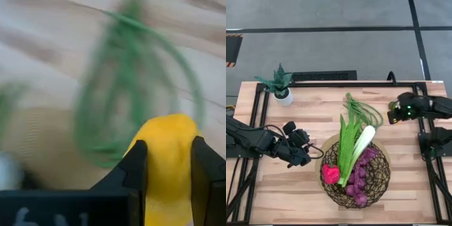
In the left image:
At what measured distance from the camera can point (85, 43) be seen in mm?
363

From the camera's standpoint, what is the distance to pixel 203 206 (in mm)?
65

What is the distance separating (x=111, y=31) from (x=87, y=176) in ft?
0.773

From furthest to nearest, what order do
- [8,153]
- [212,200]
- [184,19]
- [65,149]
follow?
[8,153] > [65,149] > [184,19] > [212,200]

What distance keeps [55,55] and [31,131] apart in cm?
14.5

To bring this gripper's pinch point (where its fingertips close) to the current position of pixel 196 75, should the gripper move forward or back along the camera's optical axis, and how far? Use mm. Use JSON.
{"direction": "forward", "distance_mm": 156}

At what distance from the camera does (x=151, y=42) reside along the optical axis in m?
0.302

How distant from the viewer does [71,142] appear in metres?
0.336

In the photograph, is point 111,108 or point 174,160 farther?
point 111,108

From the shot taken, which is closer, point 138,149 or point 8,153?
point 138,149

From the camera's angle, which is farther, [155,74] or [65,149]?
[65,149]

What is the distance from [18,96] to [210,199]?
418 mm

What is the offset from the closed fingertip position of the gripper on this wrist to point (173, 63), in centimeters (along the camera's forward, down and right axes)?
(17.5, -9.1, 6.2)

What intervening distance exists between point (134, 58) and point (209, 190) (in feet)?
0.882

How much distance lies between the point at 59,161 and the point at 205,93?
24.8cm

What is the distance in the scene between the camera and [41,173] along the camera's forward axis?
352 mm

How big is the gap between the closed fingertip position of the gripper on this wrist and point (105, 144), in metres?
0.200

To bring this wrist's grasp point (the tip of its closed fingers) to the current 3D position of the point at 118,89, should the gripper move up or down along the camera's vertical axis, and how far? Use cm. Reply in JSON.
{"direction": "up", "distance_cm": 5.4}

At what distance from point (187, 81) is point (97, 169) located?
0.181 meters

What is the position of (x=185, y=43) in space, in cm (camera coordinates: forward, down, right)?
(27.9, -10.1, 10.5)

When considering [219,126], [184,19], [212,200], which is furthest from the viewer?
[184,19]

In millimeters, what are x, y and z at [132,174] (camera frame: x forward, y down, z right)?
(66, 20, 7)

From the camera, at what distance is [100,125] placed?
0.315 meters

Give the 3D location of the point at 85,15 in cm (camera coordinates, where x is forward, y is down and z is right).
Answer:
(37.6, -17.7, -5.0)

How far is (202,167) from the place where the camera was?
6.9 centimetres

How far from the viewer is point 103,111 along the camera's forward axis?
0.317 metres

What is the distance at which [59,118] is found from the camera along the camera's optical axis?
0.357 meters
